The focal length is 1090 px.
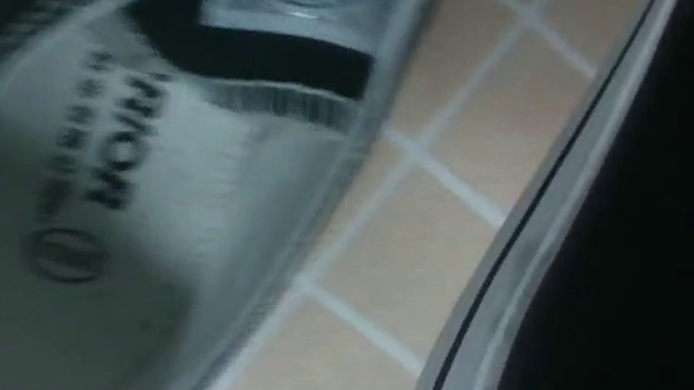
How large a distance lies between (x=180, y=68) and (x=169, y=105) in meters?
0.048

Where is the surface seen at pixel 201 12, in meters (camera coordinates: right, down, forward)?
(-0.023, -0.029, 0.169)

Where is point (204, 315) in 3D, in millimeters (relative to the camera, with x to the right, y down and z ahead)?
(-28, 24, 216)

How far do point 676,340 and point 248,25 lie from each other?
81 millimetres

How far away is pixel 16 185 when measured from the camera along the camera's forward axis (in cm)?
21.6

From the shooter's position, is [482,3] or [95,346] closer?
[95,346]

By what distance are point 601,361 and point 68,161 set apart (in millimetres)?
137

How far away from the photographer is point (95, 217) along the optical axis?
0.224 meters

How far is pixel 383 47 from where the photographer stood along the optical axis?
163 mm

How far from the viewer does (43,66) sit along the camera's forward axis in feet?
0.703

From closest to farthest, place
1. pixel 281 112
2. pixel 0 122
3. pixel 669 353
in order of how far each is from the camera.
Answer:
pixel 669 353, pixel 281 112, pixel 0 122

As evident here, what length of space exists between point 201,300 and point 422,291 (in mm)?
65

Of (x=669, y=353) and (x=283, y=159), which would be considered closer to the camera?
(x=669, y=353)

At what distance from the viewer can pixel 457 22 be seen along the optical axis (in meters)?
0.257

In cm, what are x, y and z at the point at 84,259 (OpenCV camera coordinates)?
(-5.5, 1.4, 22.5)

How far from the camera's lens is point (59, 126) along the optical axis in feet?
0.717

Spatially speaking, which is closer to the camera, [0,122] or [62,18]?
[62,18]

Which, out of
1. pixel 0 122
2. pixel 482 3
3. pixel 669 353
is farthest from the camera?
pixel 482 3

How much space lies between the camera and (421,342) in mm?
269

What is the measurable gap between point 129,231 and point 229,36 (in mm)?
74

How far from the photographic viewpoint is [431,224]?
264 millimetres

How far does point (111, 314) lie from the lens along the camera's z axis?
8.96 inches

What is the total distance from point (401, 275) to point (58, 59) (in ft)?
0.323
